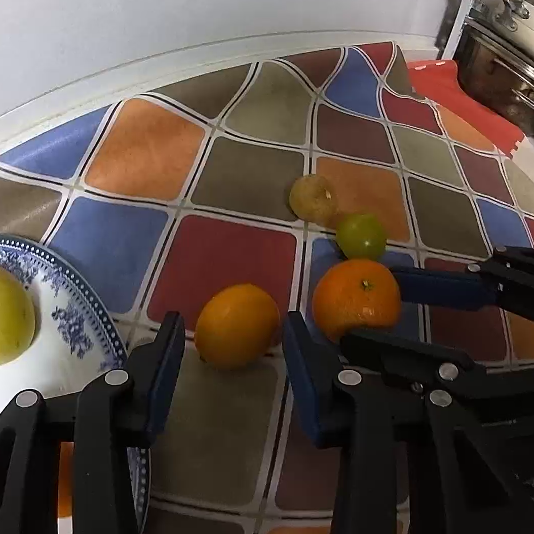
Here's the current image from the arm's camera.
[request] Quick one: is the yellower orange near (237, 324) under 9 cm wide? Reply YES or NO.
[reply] YES
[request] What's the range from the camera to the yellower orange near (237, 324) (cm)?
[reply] 11.9 cm
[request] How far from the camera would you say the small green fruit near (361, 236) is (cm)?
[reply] 15.3 cm
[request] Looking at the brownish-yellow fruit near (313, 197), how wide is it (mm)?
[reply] 28 mm
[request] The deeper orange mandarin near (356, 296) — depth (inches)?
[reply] 4.8 in
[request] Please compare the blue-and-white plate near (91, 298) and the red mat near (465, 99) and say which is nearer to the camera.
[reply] the blue-and-white plate
